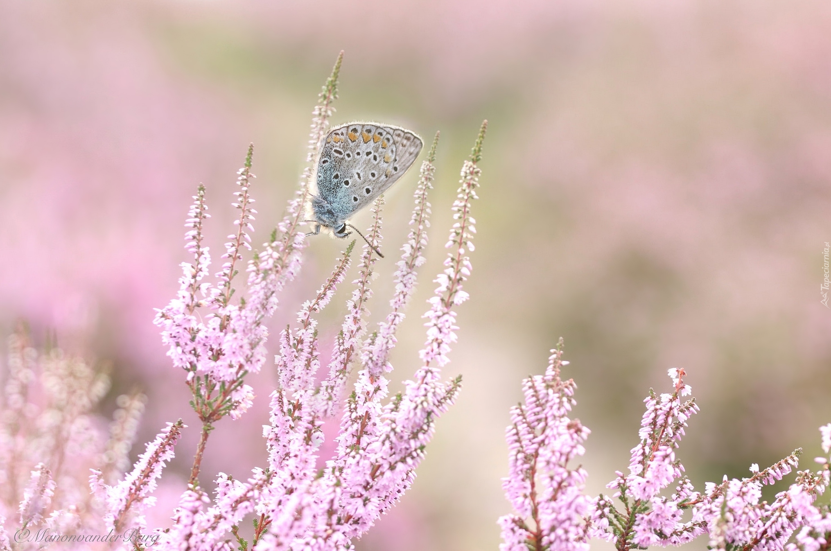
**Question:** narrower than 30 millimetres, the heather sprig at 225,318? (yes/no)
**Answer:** Yes

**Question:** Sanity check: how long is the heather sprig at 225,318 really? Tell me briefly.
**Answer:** 61 millimetres, roughly.

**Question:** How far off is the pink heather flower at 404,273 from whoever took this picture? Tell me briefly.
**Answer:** 100 millimetres or so.

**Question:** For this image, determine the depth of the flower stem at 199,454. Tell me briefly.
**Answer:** Around 92 millimetres.

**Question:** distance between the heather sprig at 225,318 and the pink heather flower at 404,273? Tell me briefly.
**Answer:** Straight line: 25 millimetres.

